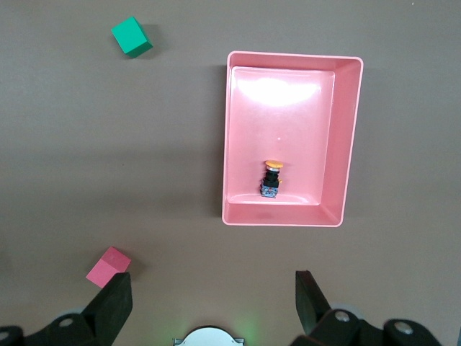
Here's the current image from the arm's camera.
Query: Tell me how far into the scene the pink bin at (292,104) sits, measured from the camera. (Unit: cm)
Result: 59.7 cm
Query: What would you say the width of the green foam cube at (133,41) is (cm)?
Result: 5.1 cm
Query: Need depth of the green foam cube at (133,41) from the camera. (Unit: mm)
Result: 513 mm
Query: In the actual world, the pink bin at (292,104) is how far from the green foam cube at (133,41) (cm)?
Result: 33.6 cm
